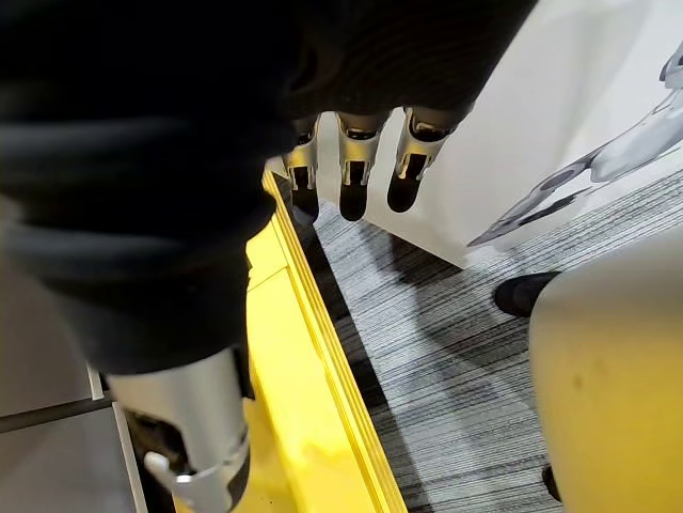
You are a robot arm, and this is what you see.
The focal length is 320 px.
Q1. whats closer to the camera the spot at pixel (299, 407) or the spot at pixel (382, 277)
A1. The spot at pixel (299, 407)

Q2. whats closer to the camera the spot at pixel (346, 402) or the spot at pixel (408, 279)
A2. The spot at pixel (346, 402)

Q3. whats closer to the camera the spot at pixel (629, 106) or the spot at pixel (394, 304)
A3. The spot at pixel (629, 106)

Q4. what is distance of the spot at pixel (607, 387) to the camera
Give it in centimetres.
A4. About 13.6 cm

Q5. How far does the spot at pixel (629, 106) sit from the spot at pixel (346, 402) in centimetres?
A5. About 42.2 cm

Q6. What is the Euclidean distance between the spot at pixel (299, 407) and the spot at pixel (408, 279) in centimetres?
A6. About 30.0 cm

